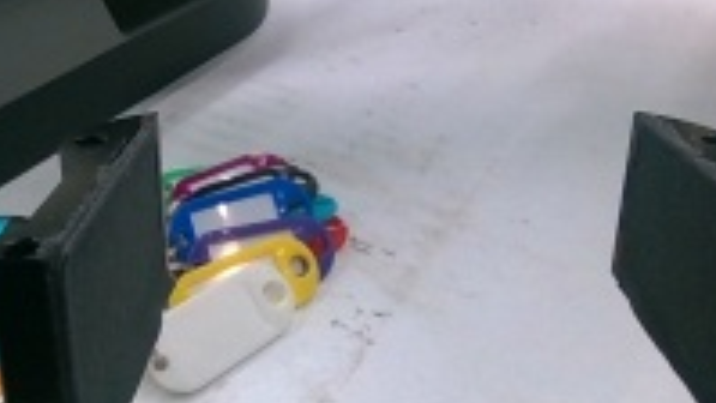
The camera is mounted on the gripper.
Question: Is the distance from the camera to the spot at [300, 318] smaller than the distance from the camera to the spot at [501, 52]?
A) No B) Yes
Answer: B

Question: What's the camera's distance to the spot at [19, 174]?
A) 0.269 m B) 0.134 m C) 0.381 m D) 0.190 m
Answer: A

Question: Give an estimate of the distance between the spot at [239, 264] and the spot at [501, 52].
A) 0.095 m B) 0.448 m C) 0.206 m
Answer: C

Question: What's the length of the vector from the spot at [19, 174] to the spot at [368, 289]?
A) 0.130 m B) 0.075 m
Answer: A

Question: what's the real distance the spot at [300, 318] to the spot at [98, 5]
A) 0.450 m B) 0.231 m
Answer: B

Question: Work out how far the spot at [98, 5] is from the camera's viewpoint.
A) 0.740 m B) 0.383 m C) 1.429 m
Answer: B

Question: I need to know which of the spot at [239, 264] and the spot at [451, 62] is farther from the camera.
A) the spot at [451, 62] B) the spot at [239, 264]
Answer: A

